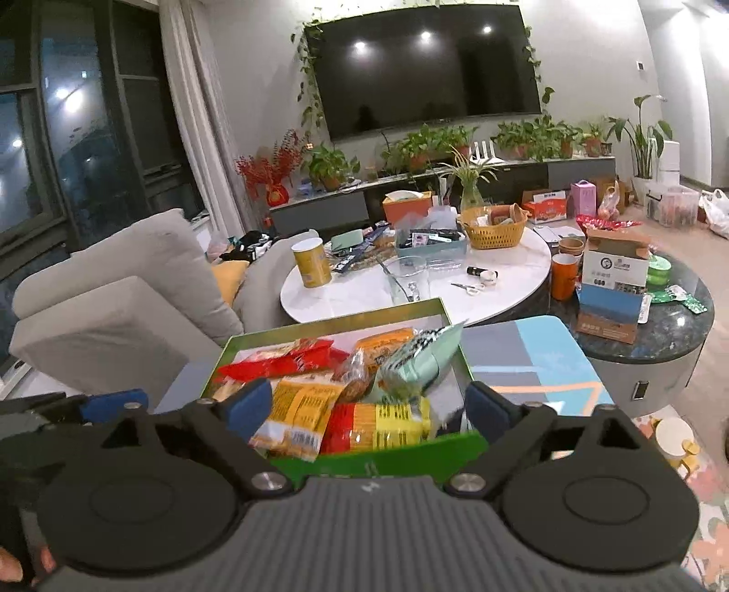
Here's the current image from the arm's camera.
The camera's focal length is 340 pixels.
Ignore everything else; how wide is the yellow canister at pixel (310, 253) in inches? Number only.
Answer: 3.1
The wicker basket at pixel (507, 235) from the yellow canister at pixel (310, 253), distance in inches? Number only.
Answer: 20.4
how big is the yellow canister at pixel (310, 253) lengthwise
Report lengths in inches. Number only.
Answer: 5.2
What depth would a depth sensor at the camera report for the yellow canister at pixel (310, 253) in inches? Number only.
Answer: 34.0
